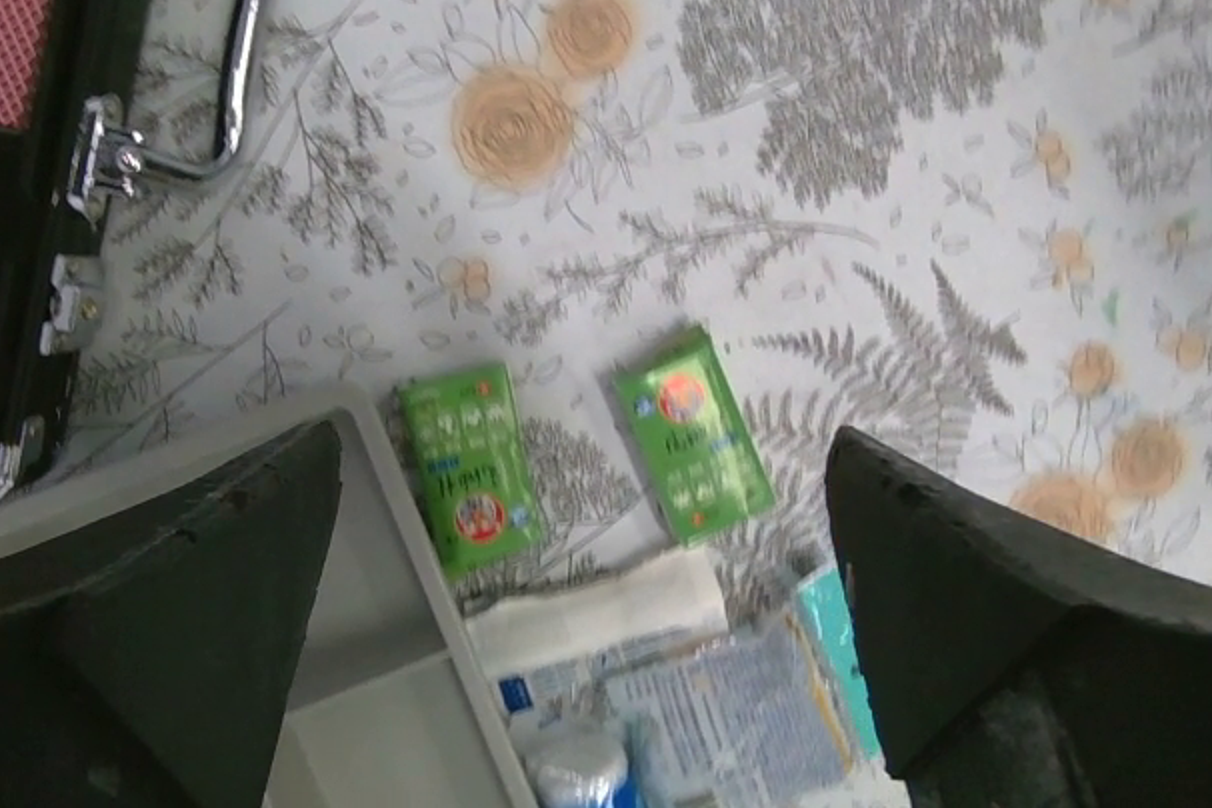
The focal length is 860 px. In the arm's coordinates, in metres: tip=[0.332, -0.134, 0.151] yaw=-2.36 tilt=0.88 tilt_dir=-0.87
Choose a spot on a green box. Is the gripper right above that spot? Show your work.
Green box: pixel (463, 417)
Going straight down, the gripper lands at: (543, 393)
Error right in the picture ≈ -0.025 m
Error up in the picture ≈ -0.006 m
Picture right, in the arm's axes = (cos(yaw), sin(yaw)) = (cos(-2.36), sin(-2.36)) = (-0.710, -0.704)
Picture up, in the arm's axes = (-sin(yaw), cos(yaw)) = (0.704, -0.710)
Move = error right × picture right + error up × picture up = -0.025 × (-0.710, -0.704) + (-0.006) × (0.704, -0.710) = (0.014, 0.022) m
New position = tip + move = (0.332, -0.134) + (0.014, 0.022) = (0.346, -0.112) m
Distance to move = √(0.014² + 0.022²) = 0.026 m
Lined up (within 0.02 m)? 0.026 ≥ 0.02, so no
